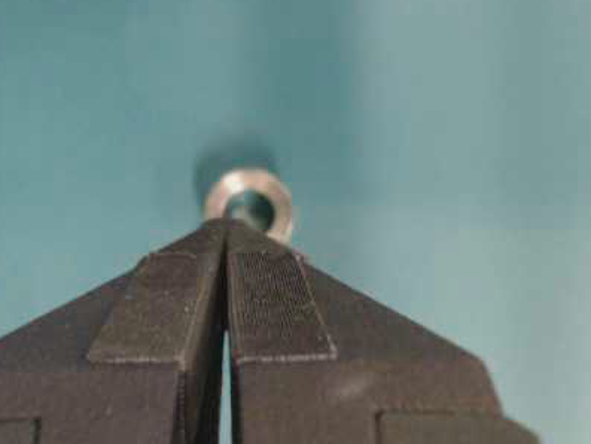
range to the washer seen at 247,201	0.27 m
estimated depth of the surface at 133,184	0.26 m
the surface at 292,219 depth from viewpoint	0.26 m
